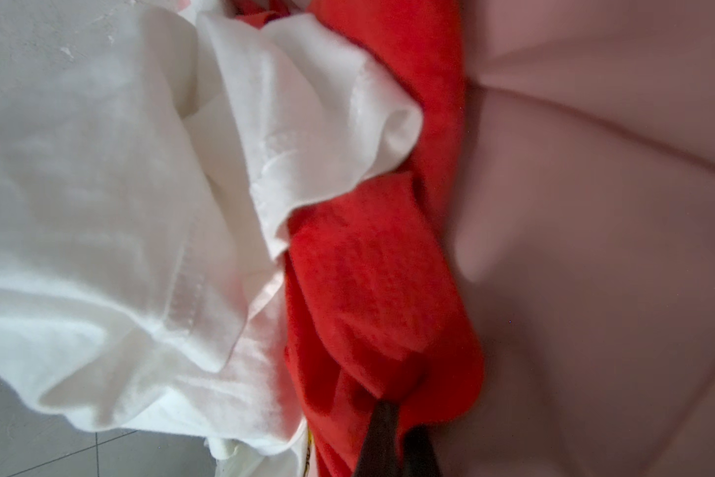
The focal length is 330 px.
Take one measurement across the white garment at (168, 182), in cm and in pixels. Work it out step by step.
True size ~ 14.2 cm
Edges: (85, 429), (224, 16)
Size in the image = sqrt((224 - 85)**2 + (429 - 16)**2) = 436 px
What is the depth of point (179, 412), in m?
0.137
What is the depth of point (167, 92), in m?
0.091
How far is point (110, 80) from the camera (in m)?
0.086
